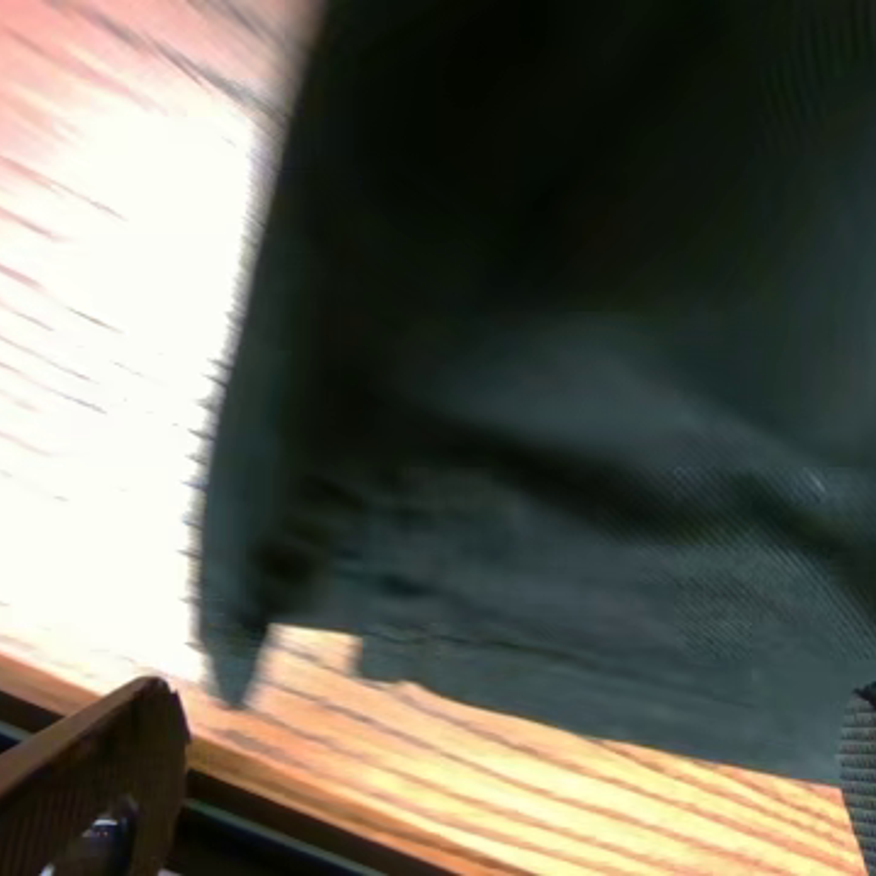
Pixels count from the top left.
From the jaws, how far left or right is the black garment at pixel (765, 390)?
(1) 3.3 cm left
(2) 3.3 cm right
2
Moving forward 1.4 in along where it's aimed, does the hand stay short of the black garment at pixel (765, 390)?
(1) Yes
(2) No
2
